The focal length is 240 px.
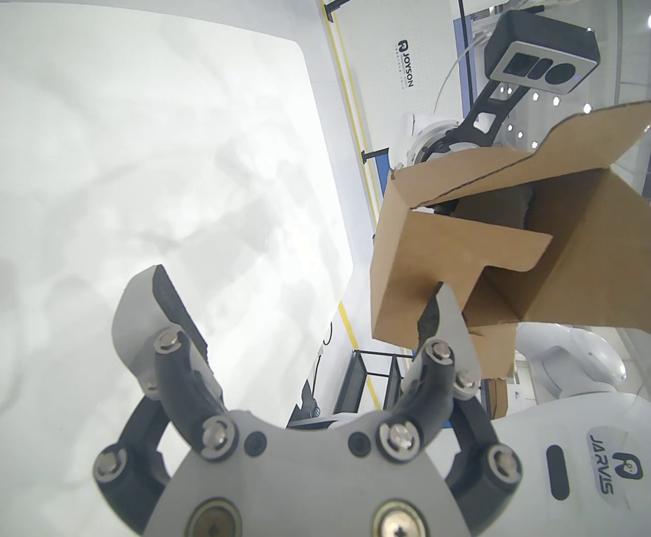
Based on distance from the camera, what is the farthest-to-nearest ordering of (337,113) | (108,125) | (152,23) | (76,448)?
(337,113), (152,23), (108,125), (76,448)

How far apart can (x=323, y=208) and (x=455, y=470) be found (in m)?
0.569

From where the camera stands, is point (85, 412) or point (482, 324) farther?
point (85, 412)

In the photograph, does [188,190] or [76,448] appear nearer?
[76,448]

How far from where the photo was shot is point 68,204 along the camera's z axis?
179mm

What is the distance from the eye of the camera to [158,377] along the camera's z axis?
0.068m

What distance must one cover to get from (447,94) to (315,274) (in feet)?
8.658

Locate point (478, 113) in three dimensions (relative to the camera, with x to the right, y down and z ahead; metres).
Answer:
(0.155, -0.147, 0.214)

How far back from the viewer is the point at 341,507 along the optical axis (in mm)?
47

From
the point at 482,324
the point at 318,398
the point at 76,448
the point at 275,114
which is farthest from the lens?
the point at 318,398

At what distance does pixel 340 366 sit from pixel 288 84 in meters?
2.012

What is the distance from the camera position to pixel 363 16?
2098mm

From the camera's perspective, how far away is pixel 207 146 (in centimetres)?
29.9

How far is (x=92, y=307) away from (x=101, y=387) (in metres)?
0.069

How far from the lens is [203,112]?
29.3 centimetres

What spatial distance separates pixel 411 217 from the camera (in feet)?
0.343

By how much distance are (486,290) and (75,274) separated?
294 millimetres

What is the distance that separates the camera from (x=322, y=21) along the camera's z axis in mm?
2082

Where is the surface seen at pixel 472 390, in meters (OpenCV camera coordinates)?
(0.053, 0.039, 0.077)

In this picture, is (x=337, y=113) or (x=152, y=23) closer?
(x=152, y=23)

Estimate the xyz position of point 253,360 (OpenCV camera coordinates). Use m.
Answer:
(-0.087, 0.132, 0.365)

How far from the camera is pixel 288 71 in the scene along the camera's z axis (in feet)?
1.513
